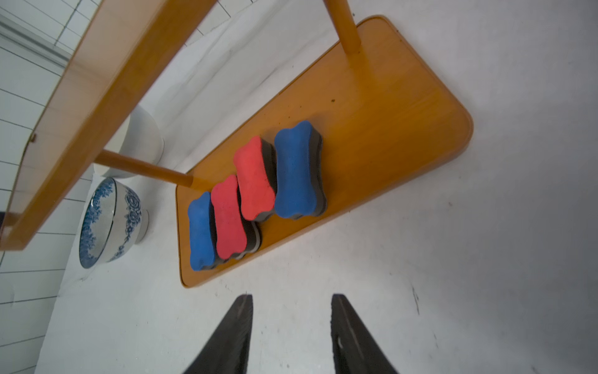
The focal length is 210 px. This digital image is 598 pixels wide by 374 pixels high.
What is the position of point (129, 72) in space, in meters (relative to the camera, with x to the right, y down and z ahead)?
(-0.064, -0.043, 0.083)

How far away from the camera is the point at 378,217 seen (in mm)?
151

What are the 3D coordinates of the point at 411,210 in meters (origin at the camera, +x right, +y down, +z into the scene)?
(0.081, 0.015, 0.141)

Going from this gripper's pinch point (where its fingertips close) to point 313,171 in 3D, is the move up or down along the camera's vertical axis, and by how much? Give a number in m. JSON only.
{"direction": "up", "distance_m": 0.062}

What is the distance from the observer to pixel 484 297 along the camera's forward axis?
11.3cm

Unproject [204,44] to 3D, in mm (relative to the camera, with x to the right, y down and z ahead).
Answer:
(-158, -243, 382)

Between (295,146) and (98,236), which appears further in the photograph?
(98,236)

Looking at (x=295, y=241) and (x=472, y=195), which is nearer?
(x=472, y=195)

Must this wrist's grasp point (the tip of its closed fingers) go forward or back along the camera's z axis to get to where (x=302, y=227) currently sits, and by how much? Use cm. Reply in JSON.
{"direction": "forward", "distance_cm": 7.8}

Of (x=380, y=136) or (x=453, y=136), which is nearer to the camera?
(x=453, y=136)

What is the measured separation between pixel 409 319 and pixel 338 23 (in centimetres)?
20.4

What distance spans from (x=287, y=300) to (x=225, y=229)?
8.0 cm

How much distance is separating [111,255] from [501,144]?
413 millimetres

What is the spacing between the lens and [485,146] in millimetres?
128

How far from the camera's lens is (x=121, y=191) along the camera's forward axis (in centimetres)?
29.2

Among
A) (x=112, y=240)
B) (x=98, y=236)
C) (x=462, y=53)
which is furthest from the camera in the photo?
(x=98, y=236)

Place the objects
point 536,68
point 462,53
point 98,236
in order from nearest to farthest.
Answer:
point 536,68
point 462,53
point 98,236

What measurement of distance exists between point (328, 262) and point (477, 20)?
195 millimetres

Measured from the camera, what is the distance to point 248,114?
26.3cm

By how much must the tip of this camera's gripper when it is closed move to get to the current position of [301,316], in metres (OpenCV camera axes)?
(0.008, 0.044, 0.069)

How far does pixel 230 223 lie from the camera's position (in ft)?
0.629

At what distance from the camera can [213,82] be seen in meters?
0.330

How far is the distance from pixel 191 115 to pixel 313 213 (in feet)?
0.956

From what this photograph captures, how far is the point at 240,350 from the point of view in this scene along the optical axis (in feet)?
0.251

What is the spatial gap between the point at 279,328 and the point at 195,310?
11.3 cm

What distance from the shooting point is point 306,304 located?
0.165 m

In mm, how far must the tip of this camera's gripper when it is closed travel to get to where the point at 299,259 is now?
83
